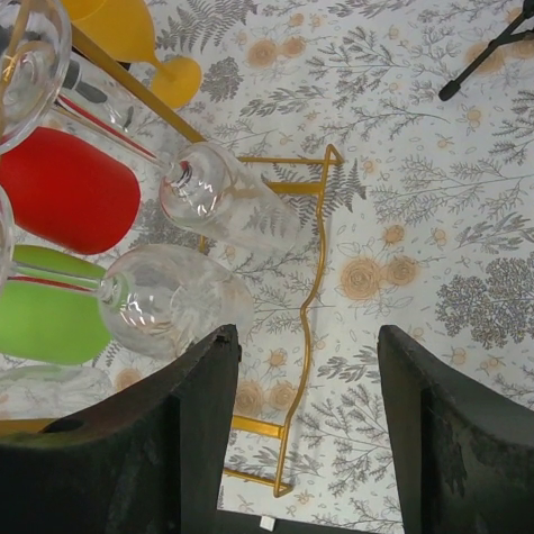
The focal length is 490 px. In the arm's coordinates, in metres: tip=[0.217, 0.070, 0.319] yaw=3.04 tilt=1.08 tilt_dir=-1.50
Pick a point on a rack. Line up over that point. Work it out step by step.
Rack: at (271, 430)
Going straight down, the gripper lands at: (415, 352)
Gap right in the picture ≈ -0.125 m
Gap up in the picture ≈ -0.069 m
Picture right, in the arm's axes = (cos(yaw), sin(yaw)) = (cos(3.04), sin(3.04)) = (-0.995, 0.101)
Picture up, in the arm's axes = (-sin(yaw), cos(yaw)) = (-0.101, -0.995)
Move = gap right * picture right + gap up * picture up = -0.125 * (-0.995, 0.101) + (-0.069) * (-0.101, -0.995) = (0.131, 0.056) m
Goal = tip + move = (0.217, 0.070) + (0.131, 0.056) = (0.348, 0.126) m
Length of the move = sqrt(0.131^2 + 0.056^2) = 0.142 m
Already lined up (within 0.02 m)? 0.142 >= 0.02, so no
